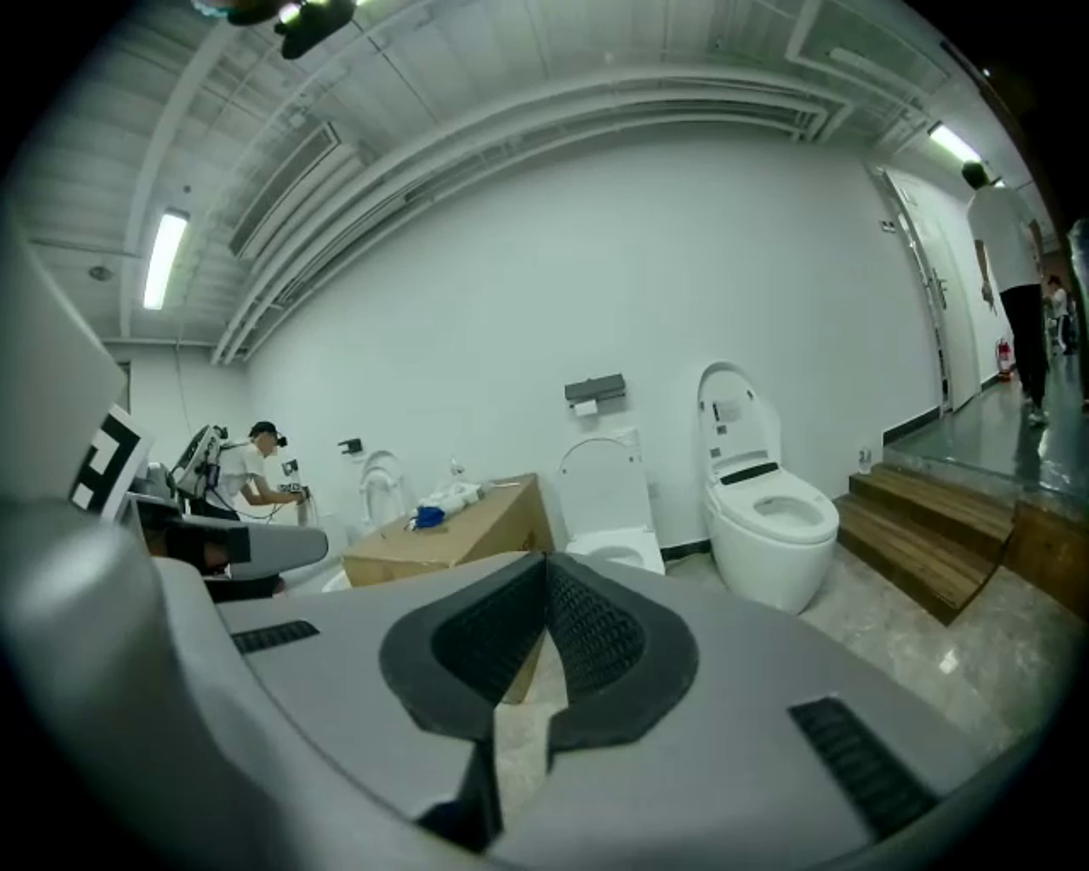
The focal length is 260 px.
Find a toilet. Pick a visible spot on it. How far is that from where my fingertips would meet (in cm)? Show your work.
Where the fingertips would meet: at (533, 548), depth ≈ 10.7 cm
Toilet: at (608, 509), depth ≈ 100.9 cm
Ahead = object depth − fingertip depth = 100.9 − 10.7 = 90.2 cm
Right of the fingertips ≈ 24.9 cm
Down from the fingertips ≈ 28.4 cm
Distance = √(ahead² + right² + down²) = √(90.2² + 24.9² + 28.4²) = 97.8 cm
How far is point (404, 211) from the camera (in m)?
1.327
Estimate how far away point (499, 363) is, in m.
1.346
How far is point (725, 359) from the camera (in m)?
1.117
